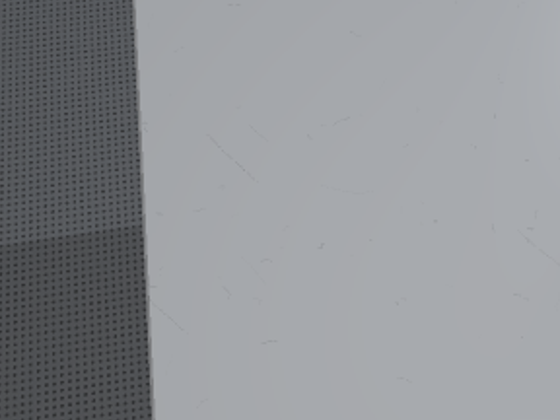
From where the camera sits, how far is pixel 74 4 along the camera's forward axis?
1.384 m

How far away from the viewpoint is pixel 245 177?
28.9 centimetres

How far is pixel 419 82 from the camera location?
0.942 feet

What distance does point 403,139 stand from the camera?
0.919ft

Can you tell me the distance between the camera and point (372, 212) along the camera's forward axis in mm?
273

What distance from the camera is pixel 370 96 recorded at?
29.0cm

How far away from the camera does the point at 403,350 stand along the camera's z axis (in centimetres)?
25.2
